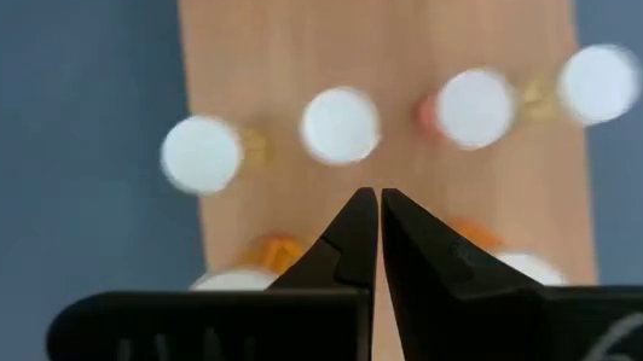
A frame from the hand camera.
Operator: Edge to edge, how wide is the small white cap at (201,157)? Measure in m. Use a full sentence.
Robot: The span of the small white cap at (201,157) from edge to edge is 0.028 m.
Operator: What's the z-distance of the small white cap at (201,157) from the camera? Measure in m. Use a full sentence.
Robot: In this image, the depth of the small white cap at (201,157) is roughly 0.138 m.
